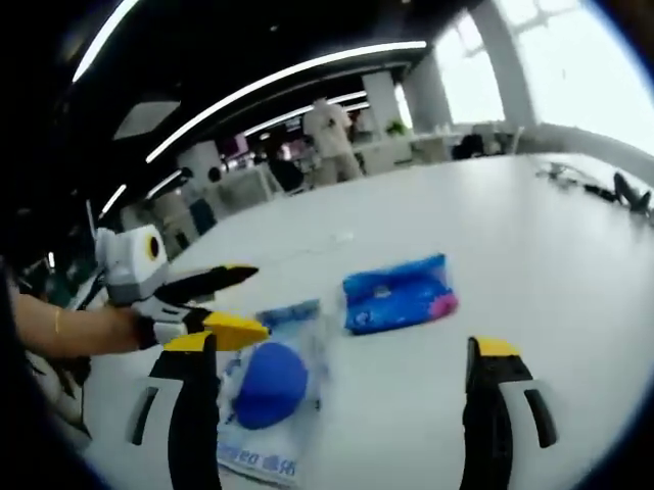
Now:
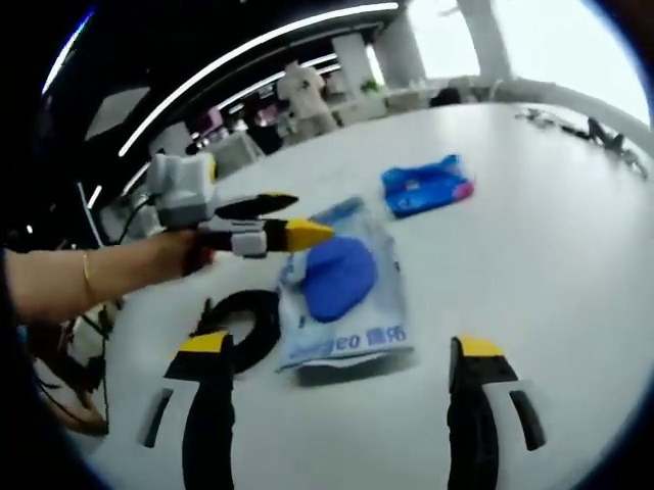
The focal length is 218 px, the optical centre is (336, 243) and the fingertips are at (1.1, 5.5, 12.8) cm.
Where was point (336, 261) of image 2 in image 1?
[271, 373]
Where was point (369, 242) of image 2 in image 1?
[309, 359]
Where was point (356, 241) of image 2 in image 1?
[296, 354]
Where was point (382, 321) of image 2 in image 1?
[286, 449]
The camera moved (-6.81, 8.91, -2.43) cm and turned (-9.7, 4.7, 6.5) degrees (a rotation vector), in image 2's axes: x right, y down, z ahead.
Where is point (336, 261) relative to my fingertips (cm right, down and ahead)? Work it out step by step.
In image 1: (271, 373)
Lens distortion: too large to triangulate
Depth ~ 22.5 cm
Right of the camera = (x - centre x) * depth / focal length = (336 - 336) * 22.5 / 218 = 0.0 cm
Down from the camera = (y - centre y) * depth / focal length = (261 - 243) * 22.5 / 218 = 1.9 cm
From the fingertips = (right, down, depth) - fingertips = (0.0, 1.9, 22.5) - (1.1, 5.5, 12.8) = (-1.1, -3.6, 9.7) cm
If I closed now, would that point be between the fingertips? no
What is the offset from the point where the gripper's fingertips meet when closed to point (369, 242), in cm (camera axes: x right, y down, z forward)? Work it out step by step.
In image 1: (309, 359)
Lens distortion: too large to triangulate
Depth ~ 23.3 cm
Right of the camera = (x - centre x) * depth / focal length = (369 - 336) * 23.3 / 218 = 3.5 cm
Down from the camera = (y - centre y) * depth / focal length = (242 - 243) * 23.3 / 218 = -0.1 cm
From the fingertips = (right, down, depth) - fingertips = (3.5, -0.1, 23.3) - (1.1, 5.5, 12.8) = (2.4, -5.6, 10.5) cm
If I closed now, would that point be between the fingertips? no
